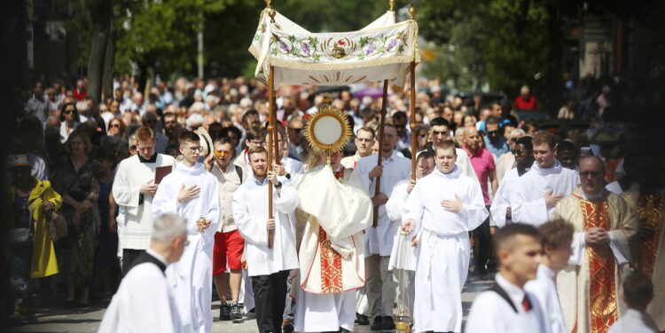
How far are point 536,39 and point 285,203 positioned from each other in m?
42.7

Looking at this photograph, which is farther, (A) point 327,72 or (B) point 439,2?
(B) point 439,2

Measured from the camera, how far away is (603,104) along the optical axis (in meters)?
45.3

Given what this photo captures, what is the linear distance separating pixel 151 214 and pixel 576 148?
4269mm

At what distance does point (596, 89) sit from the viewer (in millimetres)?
49562

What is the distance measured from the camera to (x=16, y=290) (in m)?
21.6

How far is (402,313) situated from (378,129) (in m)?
6.26

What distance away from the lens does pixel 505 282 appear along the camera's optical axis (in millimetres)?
12242

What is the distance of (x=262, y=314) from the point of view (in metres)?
19.9

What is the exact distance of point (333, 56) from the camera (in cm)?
2061

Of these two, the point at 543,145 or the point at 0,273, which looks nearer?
the point at 0,273

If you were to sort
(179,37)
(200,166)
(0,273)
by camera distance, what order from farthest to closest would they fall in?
1. (179,37)
2. (200,166)
3. (0,273)

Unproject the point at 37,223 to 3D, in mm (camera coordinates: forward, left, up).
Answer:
(22266, 2845, -548)

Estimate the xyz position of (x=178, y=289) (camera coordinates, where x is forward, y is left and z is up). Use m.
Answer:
(19.03, 1.27, -1.01)

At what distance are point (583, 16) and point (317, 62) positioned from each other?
105 ft

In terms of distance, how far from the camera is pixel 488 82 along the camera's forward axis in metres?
79.1

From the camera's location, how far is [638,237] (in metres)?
18.3

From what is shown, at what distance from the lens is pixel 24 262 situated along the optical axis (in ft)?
71.5

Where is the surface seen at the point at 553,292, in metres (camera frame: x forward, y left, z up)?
(13.30, -1.28, -0.73)

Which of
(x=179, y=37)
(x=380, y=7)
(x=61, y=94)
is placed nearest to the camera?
(x=61, y=94)

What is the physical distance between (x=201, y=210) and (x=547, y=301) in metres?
7.03

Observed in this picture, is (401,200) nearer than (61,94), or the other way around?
(401,200)

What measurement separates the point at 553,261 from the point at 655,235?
5220 millimetres
